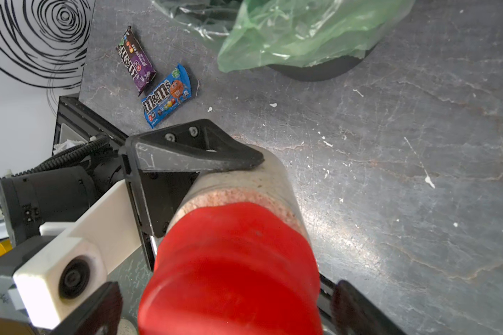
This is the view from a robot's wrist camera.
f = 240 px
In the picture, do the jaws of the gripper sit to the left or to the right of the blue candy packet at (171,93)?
right
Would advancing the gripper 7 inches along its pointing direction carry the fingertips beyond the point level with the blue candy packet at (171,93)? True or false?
false
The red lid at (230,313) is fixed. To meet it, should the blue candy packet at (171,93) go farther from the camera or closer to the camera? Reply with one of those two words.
closer
